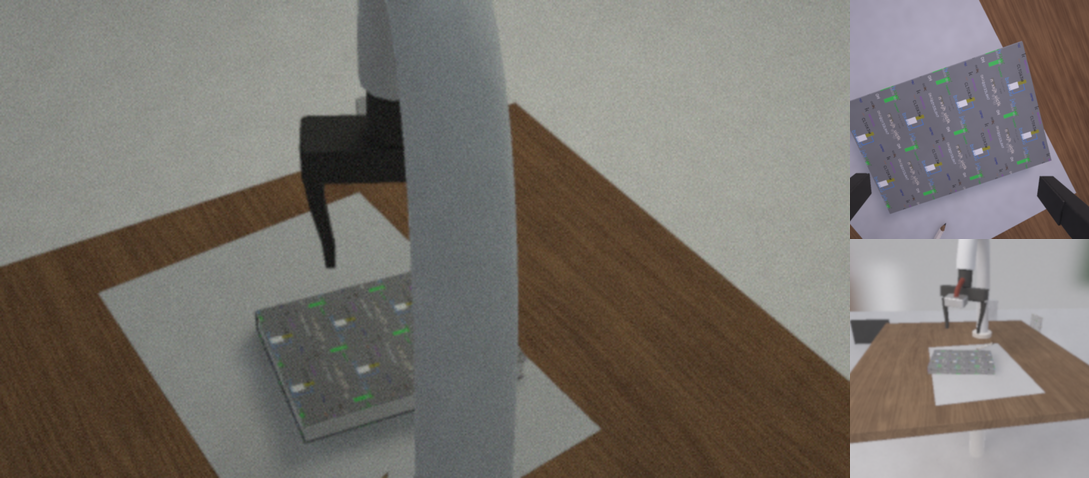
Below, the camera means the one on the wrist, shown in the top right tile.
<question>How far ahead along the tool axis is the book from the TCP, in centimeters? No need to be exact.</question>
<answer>9 cm</answer>
